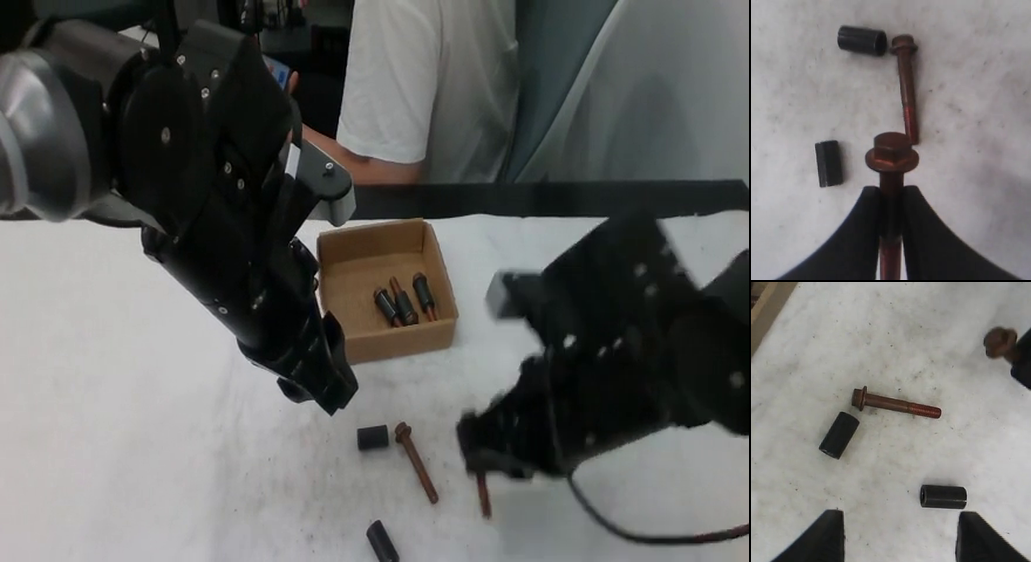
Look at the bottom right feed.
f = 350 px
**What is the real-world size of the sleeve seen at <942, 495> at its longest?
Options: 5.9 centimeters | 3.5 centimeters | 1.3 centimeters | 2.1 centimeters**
3.5 centimeters

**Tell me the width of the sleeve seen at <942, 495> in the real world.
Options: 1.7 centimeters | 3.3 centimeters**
1.7 centimeters

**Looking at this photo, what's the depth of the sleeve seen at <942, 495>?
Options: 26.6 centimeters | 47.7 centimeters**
26.6 centimeters

